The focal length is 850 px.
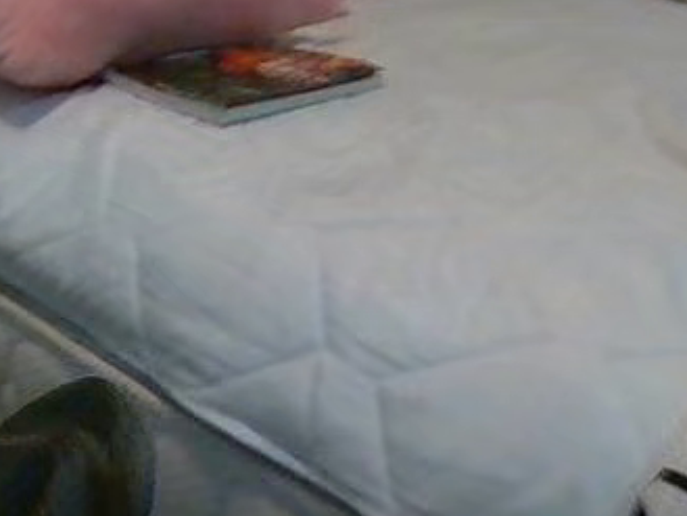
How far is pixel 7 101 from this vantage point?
0.687m

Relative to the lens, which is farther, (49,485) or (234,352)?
(234,352)

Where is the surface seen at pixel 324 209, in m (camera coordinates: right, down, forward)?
(-0.012, -0.029, 0.542)

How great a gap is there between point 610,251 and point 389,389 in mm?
161

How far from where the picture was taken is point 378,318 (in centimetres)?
44.6

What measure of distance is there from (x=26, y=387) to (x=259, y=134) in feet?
0.821

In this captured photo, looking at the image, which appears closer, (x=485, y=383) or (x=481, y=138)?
(x=485, y=383)

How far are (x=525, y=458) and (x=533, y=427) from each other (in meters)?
0.015

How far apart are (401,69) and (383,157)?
0.862 feet

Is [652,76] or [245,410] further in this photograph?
[652,76]

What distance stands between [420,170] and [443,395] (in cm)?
22.7

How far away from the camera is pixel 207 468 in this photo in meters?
0.470

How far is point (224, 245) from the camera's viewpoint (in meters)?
0.518

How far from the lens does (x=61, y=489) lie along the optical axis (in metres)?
0.073

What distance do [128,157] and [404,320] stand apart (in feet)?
0.908

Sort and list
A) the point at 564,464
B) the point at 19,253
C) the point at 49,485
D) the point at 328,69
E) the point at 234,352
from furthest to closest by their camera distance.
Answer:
the point at 328,69 → the point at 19,253 → the point at 234,352 → the point at 564,464 → the point at 49,485

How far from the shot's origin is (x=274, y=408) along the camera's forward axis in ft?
1.429

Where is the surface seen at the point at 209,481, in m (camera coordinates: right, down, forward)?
(-0.075, 0.126, 0.470)

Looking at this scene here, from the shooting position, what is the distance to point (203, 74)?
746 mm

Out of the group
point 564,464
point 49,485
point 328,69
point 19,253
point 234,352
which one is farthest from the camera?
point 328,69

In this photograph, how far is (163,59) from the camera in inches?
30.92

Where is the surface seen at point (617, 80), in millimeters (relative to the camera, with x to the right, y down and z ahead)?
(261, -167, 823)

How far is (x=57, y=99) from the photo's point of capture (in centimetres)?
69.4
